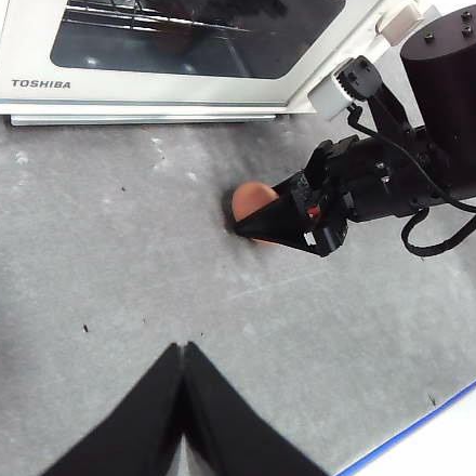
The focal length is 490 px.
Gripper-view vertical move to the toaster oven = up
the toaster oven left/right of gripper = left
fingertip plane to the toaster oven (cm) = 23
